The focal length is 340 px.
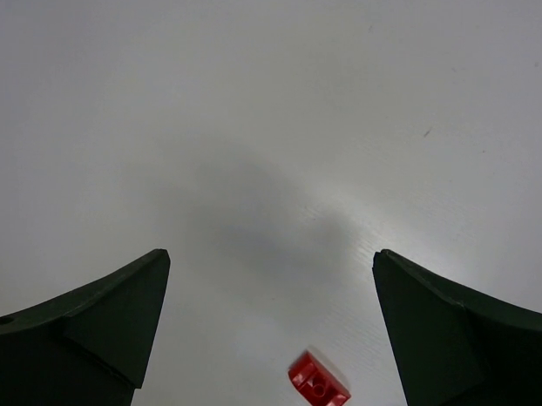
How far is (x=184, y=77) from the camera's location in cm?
41.4

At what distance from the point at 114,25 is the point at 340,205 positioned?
1.178ft

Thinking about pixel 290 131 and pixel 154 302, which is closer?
pixel 154 302

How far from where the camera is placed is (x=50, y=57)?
0.444 m

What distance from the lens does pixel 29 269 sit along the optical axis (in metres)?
0.427

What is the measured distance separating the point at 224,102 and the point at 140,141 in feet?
0.369

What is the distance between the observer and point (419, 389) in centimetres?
10.3

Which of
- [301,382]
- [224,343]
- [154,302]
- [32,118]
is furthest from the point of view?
[32,118]

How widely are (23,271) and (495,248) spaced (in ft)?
1.804

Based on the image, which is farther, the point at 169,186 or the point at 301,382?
the point at 169,186

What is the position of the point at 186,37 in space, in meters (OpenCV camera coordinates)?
(-0.102, -0.200, 0.418)

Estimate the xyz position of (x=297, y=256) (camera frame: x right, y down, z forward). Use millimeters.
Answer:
(29, 59, 378)

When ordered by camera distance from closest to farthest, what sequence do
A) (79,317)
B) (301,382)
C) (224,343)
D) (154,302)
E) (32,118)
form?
(79,317), (154,302), (301,382), (224,343), (32,118)

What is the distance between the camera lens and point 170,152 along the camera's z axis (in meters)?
0.410

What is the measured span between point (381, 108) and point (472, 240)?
0.170 m

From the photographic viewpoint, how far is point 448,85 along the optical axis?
36.7cm

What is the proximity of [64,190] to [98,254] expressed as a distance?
9.3cm

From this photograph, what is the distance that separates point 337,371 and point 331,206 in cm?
17.9

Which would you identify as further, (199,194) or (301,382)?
(199,194)

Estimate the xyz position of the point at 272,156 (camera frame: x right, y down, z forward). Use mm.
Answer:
(2, -53, 391)

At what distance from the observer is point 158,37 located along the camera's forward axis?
0.423m

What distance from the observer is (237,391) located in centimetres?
37.8

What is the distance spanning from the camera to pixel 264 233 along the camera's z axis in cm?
38.6
